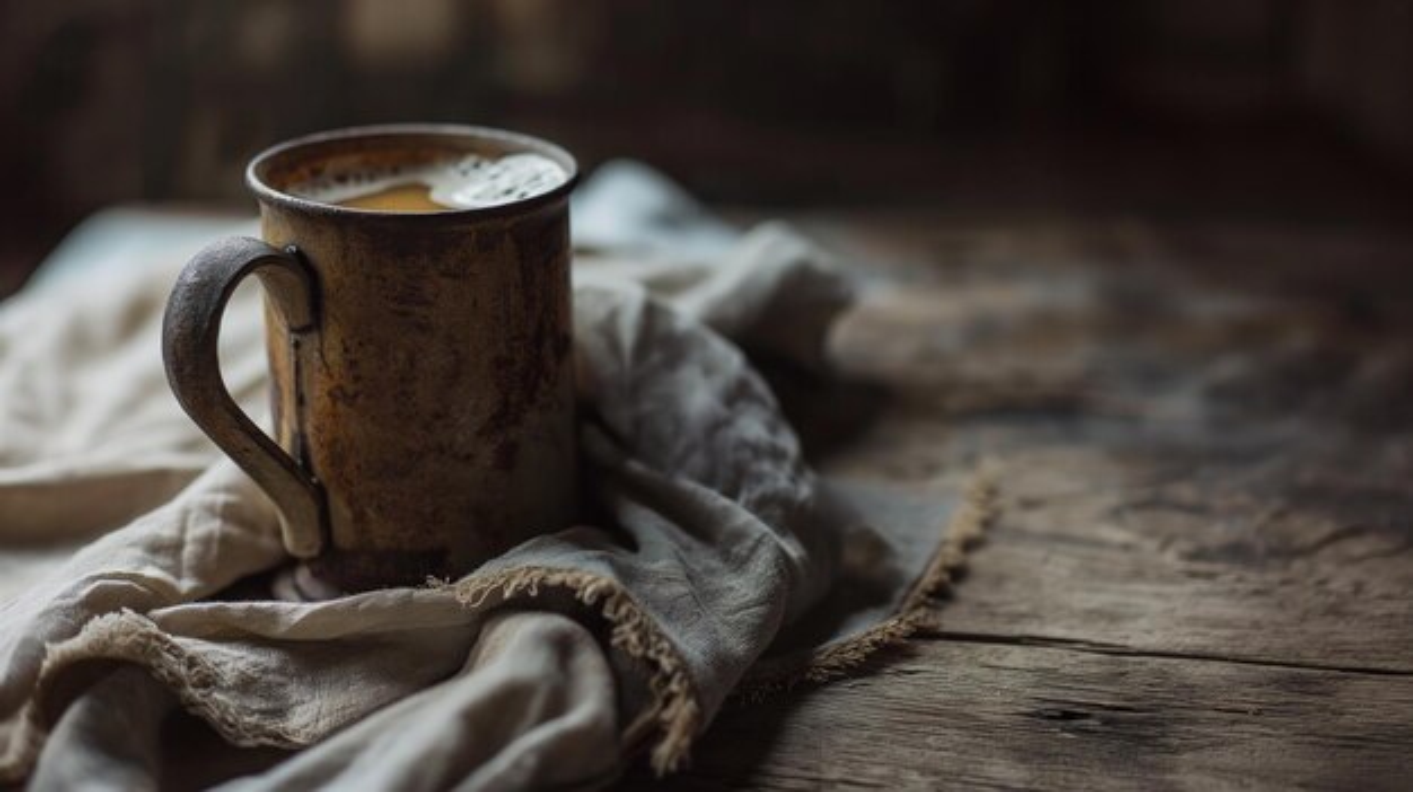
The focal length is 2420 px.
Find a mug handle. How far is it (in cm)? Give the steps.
Position in the image: (211, 389)
Opposite edges: (213, 244), (290, 553)
Apparent size = √((290 − 213)² + (553 − 244)²) = 318 px
Real size ≈ 8.1 cm
Distance = focal length × real size / apparent size = 2420 × 8.1 / 318 = 61.6 cm
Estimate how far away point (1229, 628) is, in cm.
67.9
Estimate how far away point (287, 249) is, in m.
0.627
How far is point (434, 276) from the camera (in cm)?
62.9
